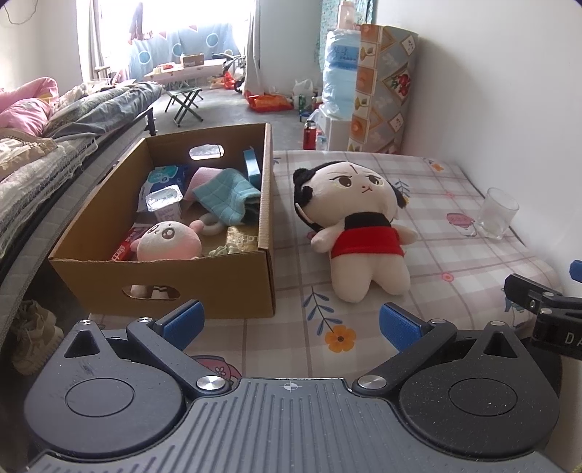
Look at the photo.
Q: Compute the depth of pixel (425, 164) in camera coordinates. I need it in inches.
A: approximately 24.0 in
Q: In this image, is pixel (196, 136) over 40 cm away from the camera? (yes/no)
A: yes
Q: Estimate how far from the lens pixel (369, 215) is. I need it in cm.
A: approximately 32.7 cm
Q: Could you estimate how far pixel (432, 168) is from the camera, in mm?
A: approximately 594 mm
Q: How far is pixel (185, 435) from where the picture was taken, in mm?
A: approximately 41 mm
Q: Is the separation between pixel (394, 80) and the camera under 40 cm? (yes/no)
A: no
